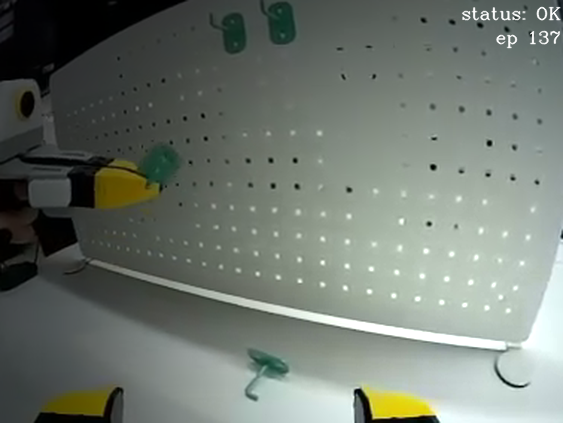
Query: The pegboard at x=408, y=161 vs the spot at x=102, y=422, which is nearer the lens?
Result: The spot at x=102, y=422
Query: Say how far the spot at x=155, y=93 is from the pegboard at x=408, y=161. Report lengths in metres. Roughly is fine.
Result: 0.29 metres
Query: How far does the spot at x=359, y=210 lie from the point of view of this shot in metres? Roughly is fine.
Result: 0.29 metres
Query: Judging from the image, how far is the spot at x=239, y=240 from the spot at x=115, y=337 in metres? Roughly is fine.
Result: 0.19 metres
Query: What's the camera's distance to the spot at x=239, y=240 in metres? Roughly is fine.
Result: 0.36 metres
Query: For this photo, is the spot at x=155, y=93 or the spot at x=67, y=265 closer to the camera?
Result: The spot at x=155, y=93
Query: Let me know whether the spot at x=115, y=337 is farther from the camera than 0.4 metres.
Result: No
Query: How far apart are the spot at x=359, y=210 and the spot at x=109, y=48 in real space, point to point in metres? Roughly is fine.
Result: 0.39 metres
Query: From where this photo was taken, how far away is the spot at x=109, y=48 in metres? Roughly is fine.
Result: 0.35 metres
